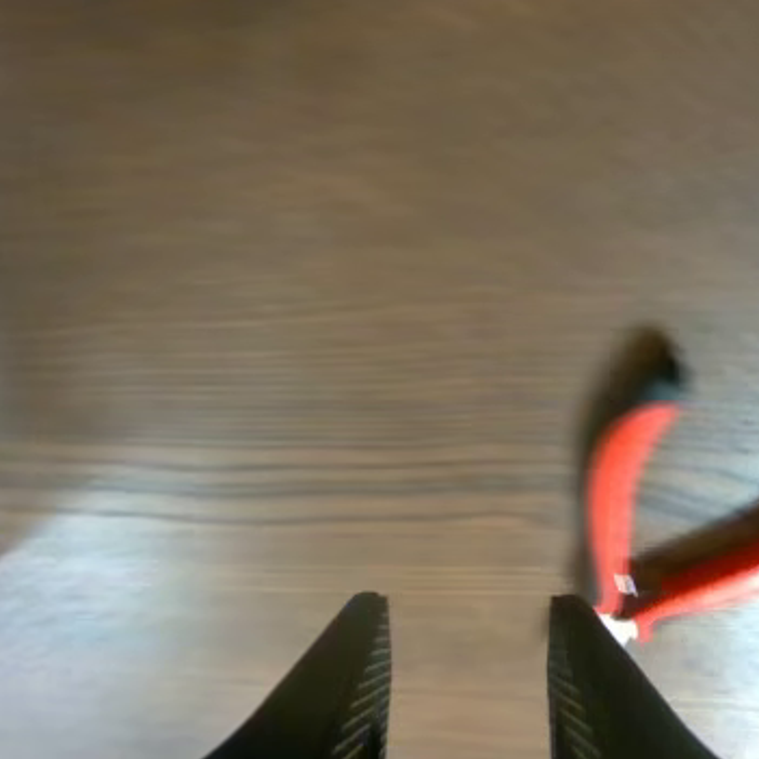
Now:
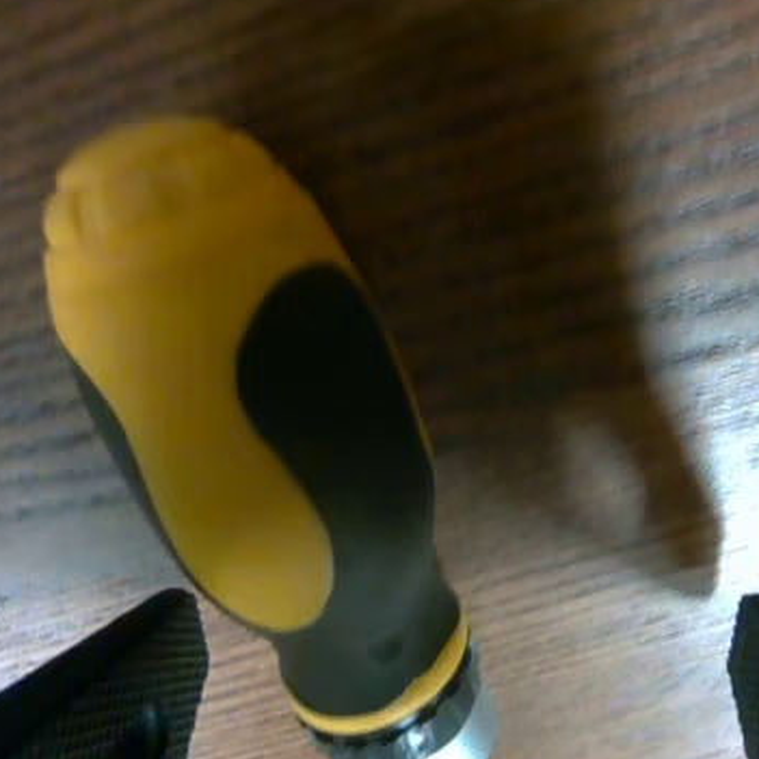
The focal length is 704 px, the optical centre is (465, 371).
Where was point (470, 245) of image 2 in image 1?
out of view
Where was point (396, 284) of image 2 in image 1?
out of view
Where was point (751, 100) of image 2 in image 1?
out of view
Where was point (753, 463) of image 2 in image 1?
out of view
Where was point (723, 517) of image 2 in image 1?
out of view
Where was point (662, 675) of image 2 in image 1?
out of view
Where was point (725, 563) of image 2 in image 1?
out of view
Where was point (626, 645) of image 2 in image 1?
out of view
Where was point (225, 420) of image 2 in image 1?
out of view
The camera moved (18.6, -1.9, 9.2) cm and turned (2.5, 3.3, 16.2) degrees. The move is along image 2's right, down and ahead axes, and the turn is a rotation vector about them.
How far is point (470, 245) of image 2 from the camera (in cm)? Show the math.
In image 1: out of view, so can't triangulate
Depth by eye ≈ 8.5 cm
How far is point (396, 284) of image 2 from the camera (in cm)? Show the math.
In image 1: out of view, so can't triangulate
Depth by eye ≈ 8.7 cm
